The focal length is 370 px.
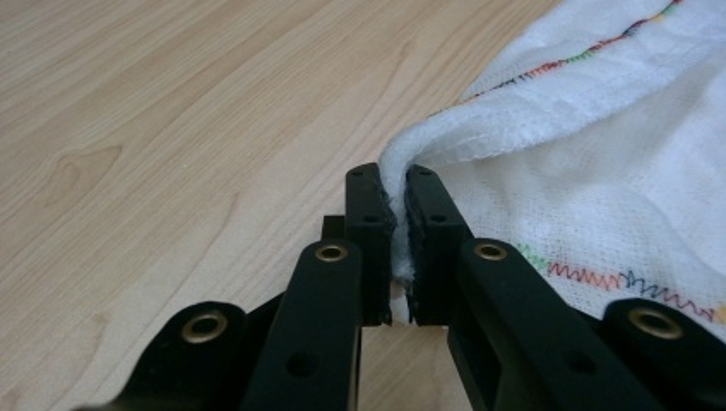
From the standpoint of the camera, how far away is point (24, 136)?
0.571 feet

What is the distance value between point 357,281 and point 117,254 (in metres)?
0.122

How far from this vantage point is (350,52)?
18.7cm

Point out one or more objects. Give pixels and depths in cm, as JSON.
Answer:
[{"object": "white cloth", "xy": [598, 146], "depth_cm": 13.9}]

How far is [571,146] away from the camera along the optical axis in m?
0.140

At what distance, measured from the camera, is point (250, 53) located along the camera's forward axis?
0.191m

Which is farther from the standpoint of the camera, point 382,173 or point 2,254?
point 2,254

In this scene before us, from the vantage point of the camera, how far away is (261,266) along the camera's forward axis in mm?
139

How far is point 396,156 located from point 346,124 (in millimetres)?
55

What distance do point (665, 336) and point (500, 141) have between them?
8.5cm

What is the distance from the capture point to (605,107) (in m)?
0.143

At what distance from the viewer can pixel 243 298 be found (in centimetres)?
13.4

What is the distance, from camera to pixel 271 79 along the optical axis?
182 millimetres

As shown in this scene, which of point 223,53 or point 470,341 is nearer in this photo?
point 470,341

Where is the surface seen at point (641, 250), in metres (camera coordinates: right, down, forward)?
(0.084, 0.014, 0.111)

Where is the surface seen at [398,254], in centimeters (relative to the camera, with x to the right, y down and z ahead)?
(0.9, 1.3, 9.9)

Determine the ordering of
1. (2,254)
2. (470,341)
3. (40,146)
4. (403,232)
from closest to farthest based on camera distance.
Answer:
(470,341) < (403,232) < (2,254) < (40,146)

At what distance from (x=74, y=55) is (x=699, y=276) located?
0.935 ft
